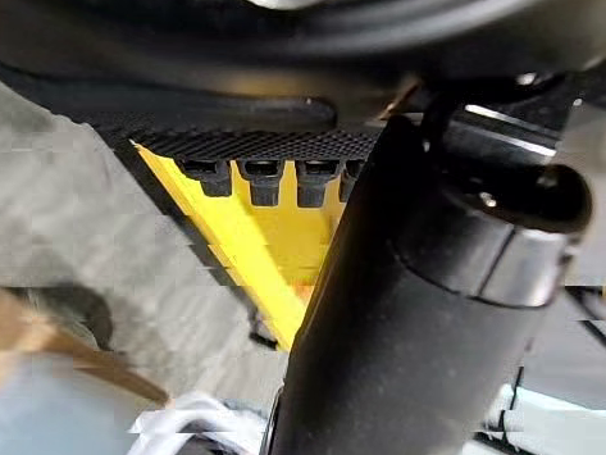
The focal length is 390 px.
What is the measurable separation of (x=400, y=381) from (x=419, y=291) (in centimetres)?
1.9

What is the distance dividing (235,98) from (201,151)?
0.042 m

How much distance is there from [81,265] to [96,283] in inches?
2.27

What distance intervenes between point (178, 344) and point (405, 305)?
1117 millimetres

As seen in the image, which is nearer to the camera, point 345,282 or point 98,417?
point 345,282

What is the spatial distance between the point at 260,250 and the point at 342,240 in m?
0.864

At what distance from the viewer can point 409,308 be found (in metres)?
0.064

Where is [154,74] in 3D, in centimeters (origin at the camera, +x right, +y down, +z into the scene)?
(-2.0, -2.1, 5.3)

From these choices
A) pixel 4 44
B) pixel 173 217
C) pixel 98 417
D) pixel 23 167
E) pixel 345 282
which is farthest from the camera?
pixel 173 217

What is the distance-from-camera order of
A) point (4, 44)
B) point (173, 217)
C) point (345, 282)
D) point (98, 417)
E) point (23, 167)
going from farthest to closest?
1. point (173, 217)
2. point (23, 167)
3. point (98, 417)
4. point (345, 282)
5. point (4, 44)

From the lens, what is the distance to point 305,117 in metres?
0.063

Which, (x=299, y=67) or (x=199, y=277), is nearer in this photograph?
(x=299, y=67)

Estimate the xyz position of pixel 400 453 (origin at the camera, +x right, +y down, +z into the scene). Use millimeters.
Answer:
(19, 44, 76)

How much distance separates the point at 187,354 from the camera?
1.110 meters

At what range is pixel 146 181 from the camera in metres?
0.860

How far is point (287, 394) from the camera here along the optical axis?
87 millimetres

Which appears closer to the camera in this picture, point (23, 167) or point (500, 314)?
point (500, 314)

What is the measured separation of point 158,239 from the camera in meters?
0.922

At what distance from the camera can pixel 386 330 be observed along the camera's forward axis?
0.220ft

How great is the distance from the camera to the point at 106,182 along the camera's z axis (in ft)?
2.579

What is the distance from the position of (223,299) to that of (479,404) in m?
1.168

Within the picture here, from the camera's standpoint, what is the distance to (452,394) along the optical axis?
0.069 meters

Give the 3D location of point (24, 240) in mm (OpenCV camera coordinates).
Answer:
(-495, 23, 684)
